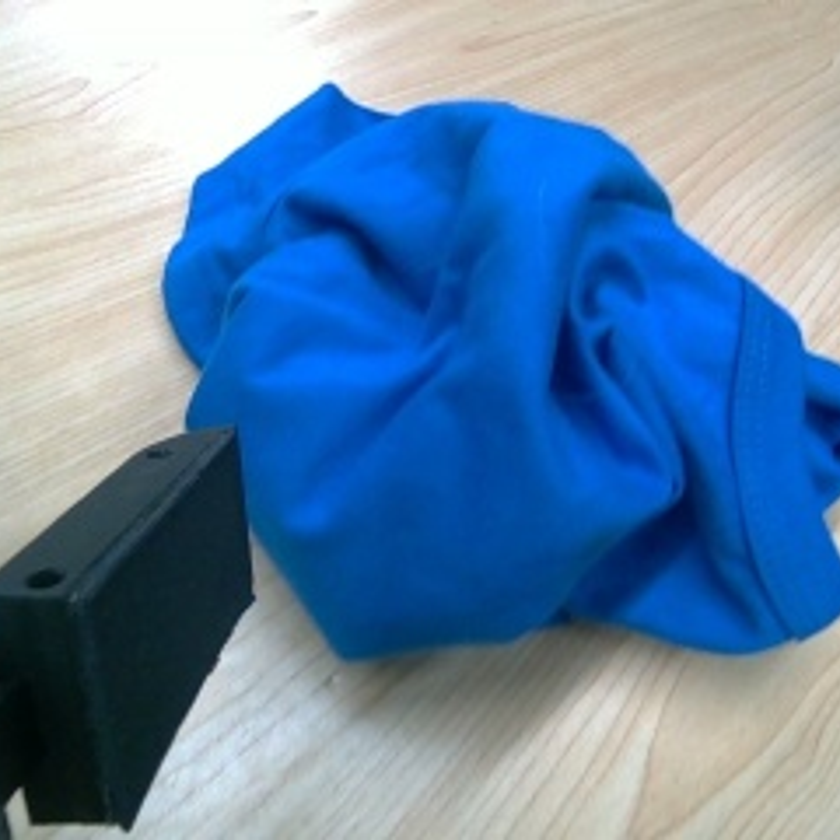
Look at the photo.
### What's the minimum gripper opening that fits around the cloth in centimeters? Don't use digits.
Fifteen centimetres

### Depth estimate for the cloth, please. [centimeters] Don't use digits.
Twelve centimetres

